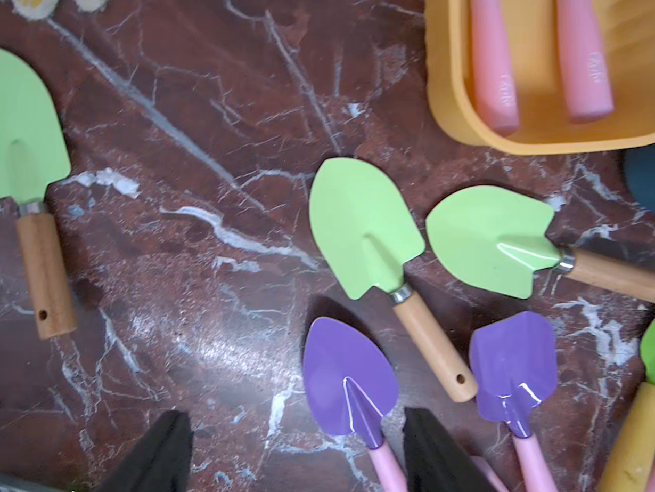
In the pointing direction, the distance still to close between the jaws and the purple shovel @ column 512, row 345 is fourteen centimetres.
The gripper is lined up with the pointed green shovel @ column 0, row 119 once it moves twenty-one centimetres left and four centimetres up.
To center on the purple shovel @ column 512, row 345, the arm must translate right.
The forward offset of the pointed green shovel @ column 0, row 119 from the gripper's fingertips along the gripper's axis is nineteen centimetres.
